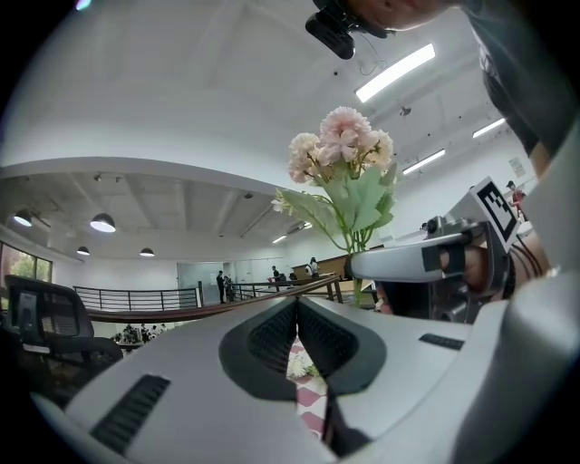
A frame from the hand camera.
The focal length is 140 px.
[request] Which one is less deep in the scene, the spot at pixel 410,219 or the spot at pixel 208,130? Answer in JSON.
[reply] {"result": "spot at pixel 208,130"}
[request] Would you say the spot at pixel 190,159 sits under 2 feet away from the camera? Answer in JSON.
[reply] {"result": false}
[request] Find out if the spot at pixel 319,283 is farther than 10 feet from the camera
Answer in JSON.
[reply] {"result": false}
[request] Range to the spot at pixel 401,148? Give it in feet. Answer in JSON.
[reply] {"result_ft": 9}
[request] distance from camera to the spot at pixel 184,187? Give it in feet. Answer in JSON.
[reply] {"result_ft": 9}
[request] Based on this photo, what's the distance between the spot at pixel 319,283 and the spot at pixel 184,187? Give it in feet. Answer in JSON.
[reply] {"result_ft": 12}
